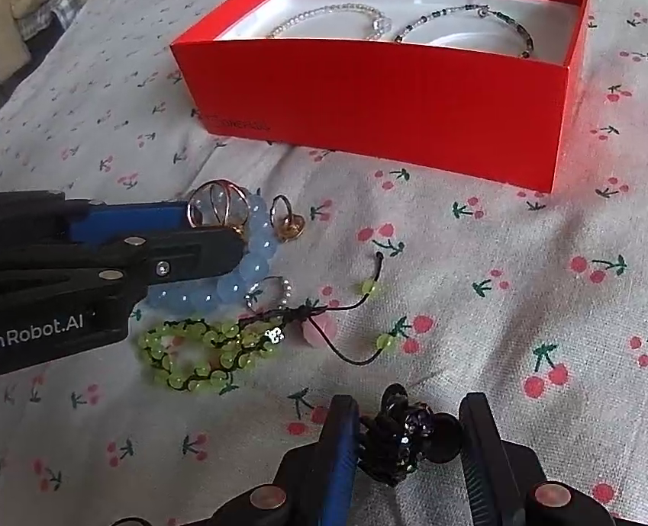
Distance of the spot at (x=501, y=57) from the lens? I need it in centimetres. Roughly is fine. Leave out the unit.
13

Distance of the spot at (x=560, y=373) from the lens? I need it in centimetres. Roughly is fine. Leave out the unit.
12

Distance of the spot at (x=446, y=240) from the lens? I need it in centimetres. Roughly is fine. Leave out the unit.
17

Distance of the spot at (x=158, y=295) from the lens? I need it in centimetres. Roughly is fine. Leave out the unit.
19

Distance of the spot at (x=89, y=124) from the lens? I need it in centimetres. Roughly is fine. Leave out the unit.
30

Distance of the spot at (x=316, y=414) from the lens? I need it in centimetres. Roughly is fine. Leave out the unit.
14

